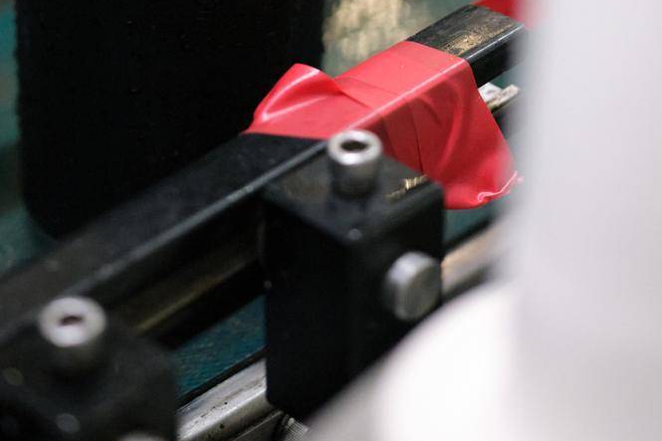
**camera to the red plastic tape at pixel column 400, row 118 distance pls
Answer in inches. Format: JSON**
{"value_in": 20.7}

